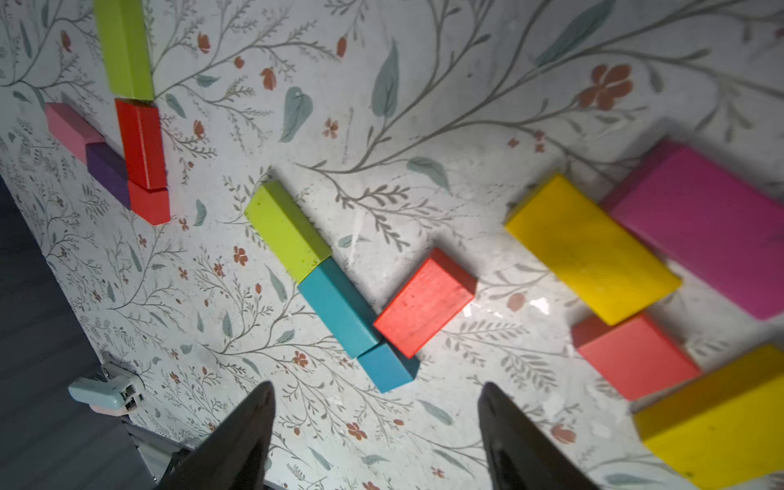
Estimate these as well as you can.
What gripper opening do I need for the slanted red block located at [424, 301]? 30 mm
If I drew a straight line from the short teal block located at [386, 367] to the long red block located at [141, 144], how long would it be? 240 mm
Work out how far the slanted red block located at [424, 301] is from the camera's viewpoint. 150 mm
How far is the long teal block located at [339, 307] away from the square red block located at [637, 356]? 148 mm
